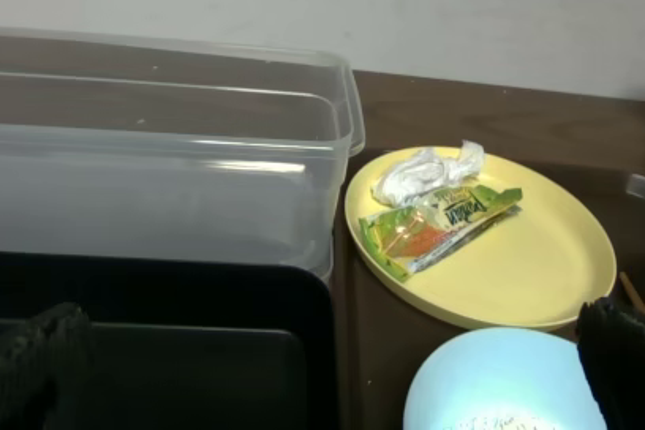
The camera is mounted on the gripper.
Question: What lateral offset do the fingertips have to make up to be aligned with the light blue bowl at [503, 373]? In centimetres, please. Round it. Leave out the unit. Use signs: + is right.
Answer: 8

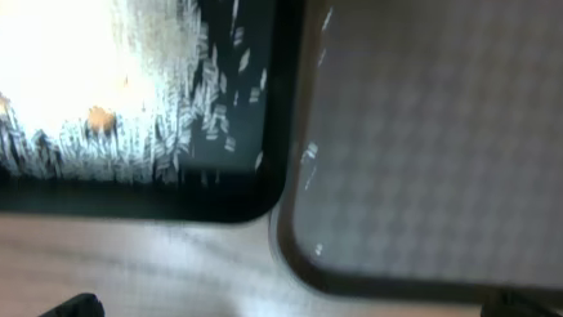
Question: What lateral offset do the fingertips have to make up to be aligned with the black tray at [496, 159]? In centimetres, please. Round it. Leave out the unit. Use signs: + is right.
Answer: 13

